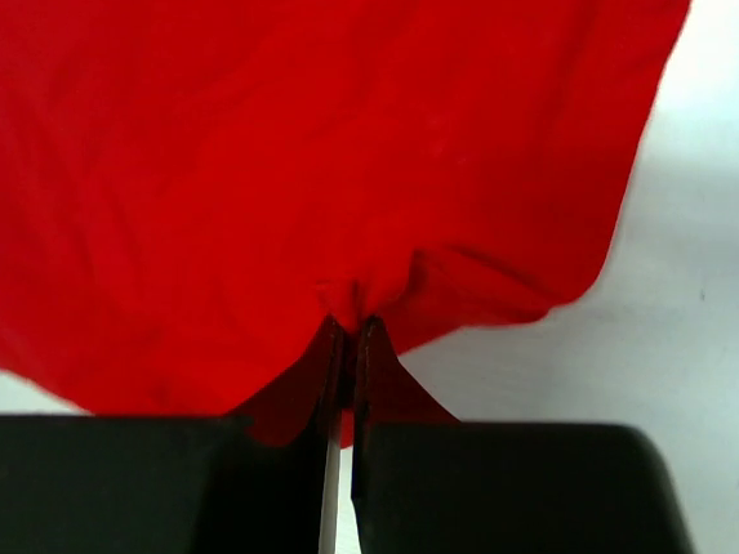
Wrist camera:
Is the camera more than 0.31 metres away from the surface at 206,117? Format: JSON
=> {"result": false}
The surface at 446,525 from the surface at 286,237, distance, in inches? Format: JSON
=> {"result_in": 6.3}
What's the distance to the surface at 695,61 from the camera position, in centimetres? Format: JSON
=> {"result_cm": 12.7}
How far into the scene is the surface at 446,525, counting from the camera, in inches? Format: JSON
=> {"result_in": 1.2}
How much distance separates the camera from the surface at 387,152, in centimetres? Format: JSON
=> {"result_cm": 16.4}
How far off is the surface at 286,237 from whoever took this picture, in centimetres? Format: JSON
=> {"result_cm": 18.3}
